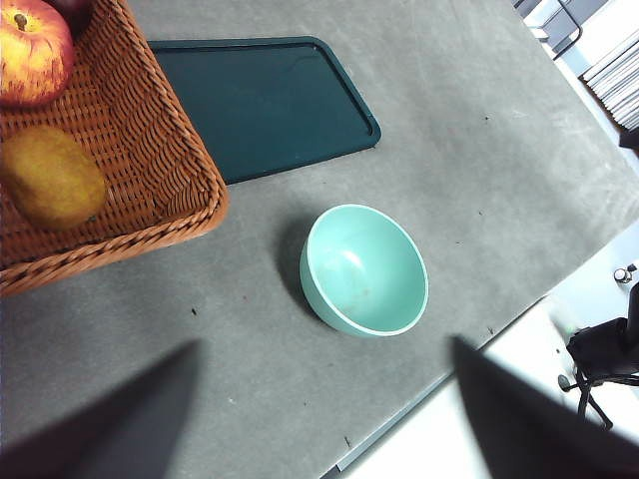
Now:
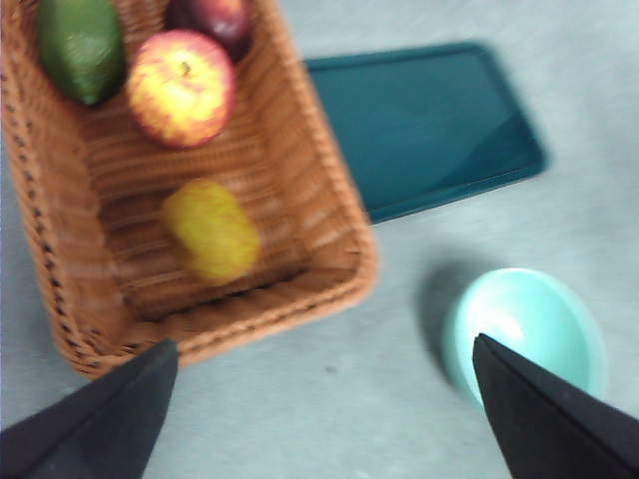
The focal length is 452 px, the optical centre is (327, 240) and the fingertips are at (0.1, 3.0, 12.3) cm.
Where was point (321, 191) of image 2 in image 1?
[168, 141]
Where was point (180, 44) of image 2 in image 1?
[15, 1]
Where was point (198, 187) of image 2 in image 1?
[38, 130]
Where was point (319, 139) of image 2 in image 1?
[161, 93]
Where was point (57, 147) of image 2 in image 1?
out of view
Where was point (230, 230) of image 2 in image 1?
[74, 168]
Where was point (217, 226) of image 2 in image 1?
[59, 163]
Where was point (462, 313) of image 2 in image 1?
[311, 246]
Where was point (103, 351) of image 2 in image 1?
out of view
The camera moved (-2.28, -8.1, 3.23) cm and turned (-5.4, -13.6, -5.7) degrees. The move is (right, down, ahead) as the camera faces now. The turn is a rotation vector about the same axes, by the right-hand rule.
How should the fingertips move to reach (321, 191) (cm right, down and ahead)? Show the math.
Match in image 1: (168, 141)
Lens distortion: small
With the camera's turn undone = (168, 141) rotated by (5.4, 13.6, 5.7) degrees = (291, 92)
Disparity in y = 92 − 191 = -99 px
Pixels from centre = 92 − 240 = -148 px
Depth = (focal length × move down − pixels from centre × move ahead) ÷ disparity = (452 × (-8.1) − (-148) × 3.23) ÷ (-99) = (-3661.2 − (-478.04)) ÷ (-99) = -3183.16 ÷ (-99) = 32.2 cm
Right of the camera = (x − centre x) × depth ÷ focal length = (321 − 327) × 32.2 ÷ 452 = -0.4 cm
Down from the camera = (y − centre y) × depth ÷ focal length = (191 − 240) × 32.2 ÷ 452 = -3.5 cm
Offset = (right, down, depth) − fingertips = (-0.4, -3.5, 32.2) − (0.1, 3.0, 12.3) = (-0.5, -6.5, 19.9) cm
Between the fingers? no
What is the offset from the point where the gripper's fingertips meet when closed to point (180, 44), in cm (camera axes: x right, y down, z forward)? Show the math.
Match in image 1: (15, 1)
Lens distortion: small
With the camera's turn undone = (15, 1) rotated by (5.4, 13.6, 5.7) degrees = (166, -47)
Disparity in y = -47 − 44 = -91 px
Pixels from centre = -47 − 240 = -287 px
Depth = (focal length × move down − pixels from centre × move ahead) ÷ disparity = (452 × (-8.1) − (-287) × 3.23) ÷ (-91) = (-3661.2 − (-927.01)) ÷ (-91) = -2734.19 ÷ (-91) = 30.0 cm
Right of the camera = (x − centre x) × depth ÷ focal length = (180 − 327) × 30.0 ÷ 452 = -9.8 cm
Down from the camera = (y − centre y) × depth ÷ focal length = (44 − 240) × 30.0 ÷ 452 = -13.0 cm
Offset = (right, down, depth) − fingertips = (-9.8, -13.0, 30.0) − (0.1, 3.0, 12.3) = (-9.9, -16.0, 17.7) cm
Between the fingers? no
